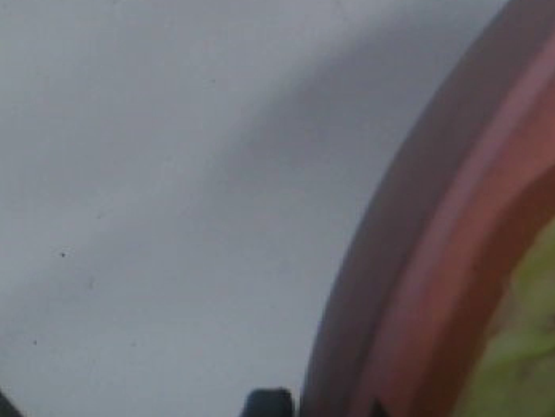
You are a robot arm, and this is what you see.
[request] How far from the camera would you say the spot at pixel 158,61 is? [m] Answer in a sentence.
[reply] The distance between the lens and the spot at pixel 158,61 is 0.258 m.
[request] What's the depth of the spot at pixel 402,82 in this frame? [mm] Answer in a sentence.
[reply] The spot at pixel 402,82 is at a depth of 300 mm.
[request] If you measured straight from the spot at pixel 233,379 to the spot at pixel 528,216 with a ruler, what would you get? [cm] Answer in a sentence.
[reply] The 3D distance between the spot at pixel 233,379 and the spot at pixel 528,216 comes to 20.4 cm.
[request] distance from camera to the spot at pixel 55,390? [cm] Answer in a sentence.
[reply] The spot at pixel 55,390 lies at roughly 26.9 cm from the camera.
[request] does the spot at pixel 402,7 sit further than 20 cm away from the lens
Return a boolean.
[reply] True
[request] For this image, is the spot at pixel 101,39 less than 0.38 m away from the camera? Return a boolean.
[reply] True
